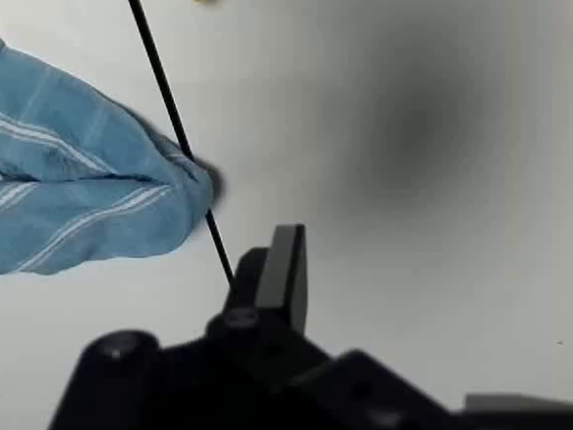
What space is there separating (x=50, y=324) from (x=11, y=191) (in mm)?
208

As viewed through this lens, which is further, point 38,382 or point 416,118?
point 38,382

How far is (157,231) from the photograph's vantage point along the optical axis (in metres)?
0.564

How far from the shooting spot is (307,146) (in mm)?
584

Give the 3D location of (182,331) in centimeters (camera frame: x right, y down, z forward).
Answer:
(-10.5, 11.8, 72.0)

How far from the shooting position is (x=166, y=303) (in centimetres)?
69.7

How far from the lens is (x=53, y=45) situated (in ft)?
1.752

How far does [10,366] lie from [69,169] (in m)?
0.297

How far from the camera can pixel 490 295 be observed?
692mm

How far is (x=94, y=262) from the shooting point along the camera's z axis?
0.665 m

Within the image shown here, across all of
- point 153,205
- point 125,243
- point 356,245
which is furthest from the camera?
point 356,245

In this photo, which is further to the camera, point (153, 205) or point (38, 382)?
point (38, 382)

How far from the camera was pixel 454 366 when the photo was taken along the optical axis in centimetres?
75.7

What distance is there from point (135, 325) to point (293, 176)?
23.9 cm

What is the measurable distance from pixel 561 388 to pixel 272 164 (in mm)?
457

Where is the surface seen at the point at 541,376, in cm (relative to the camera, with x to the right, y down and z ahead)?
(29.6, 18.6, 77.0)

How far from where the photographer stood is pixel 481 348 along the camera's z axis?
29.11 inches

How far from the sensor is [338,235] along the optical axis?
64.5 cm

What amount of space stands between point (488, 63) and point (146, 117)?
0.288 m

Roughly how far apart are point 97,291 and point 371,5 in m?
0.385

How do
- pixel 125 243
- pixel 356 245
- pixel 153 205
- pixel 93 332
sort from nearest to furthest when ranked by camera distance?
pixel 153 205, pixel 125 243, pixel 356 245, pixel 93 332

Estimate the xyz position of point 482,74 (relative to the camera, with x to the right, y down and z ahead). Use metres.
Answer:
(0.164, -0.117, 0.542)

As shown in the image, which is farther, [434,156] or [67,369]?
[67,369]
